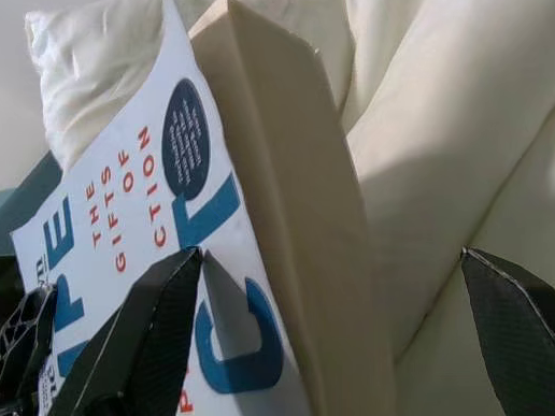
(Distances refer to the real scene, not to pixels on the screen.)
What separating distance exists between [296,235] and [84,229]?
113 mm

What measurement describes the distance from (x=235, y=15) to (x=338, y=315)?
0.250 ft

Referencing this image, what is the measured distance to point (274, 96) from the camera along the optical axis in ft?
0.353

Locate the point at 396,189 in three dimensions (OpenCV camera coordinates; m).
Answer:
(0.054, -0.008, 0.193)

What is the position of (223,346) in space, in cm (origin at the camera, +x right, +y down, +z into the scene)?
(-1.3, 3.4, 10.8)

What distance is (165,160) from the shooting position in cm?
13.1

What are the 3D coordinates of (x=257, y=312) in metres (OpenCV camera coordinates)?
(-0.004, 0.023, 0.098)

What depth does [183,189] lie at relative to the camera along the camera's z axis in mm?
122

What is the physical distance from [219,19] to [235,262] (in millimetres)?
60

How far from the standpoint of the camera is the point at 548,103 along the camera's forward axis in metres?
0.195

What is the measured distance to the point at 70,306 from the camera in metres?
0.182

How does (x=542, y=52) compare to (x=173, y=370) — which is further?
(x=542, y=52)

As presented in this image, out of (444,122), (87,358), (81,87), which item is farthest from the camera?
(81,87)

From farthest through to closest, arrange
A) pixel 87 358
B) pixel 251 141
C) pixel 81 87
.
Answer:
1. pixel 81 87
2. pixel 251 141
3. pixel 87 358

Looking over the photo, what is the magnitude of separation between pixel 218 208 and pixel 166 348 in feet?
0.122

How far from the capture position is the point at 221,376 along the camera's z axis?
109 millimetres

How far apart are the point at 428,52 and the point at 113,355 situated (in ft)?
0.672

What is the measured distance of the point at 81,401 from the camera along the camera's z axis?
6.6 centimetres

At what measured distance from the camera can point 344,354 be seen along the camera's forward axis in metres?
0.099

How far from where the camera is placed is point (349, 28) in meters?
0.368

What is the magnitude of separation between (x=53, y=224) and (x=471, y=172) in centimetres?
19.1

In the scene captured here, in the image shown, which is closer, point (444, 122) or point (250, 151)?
point (250, 151)

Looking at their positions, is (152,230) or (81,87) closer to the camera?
(152,230)
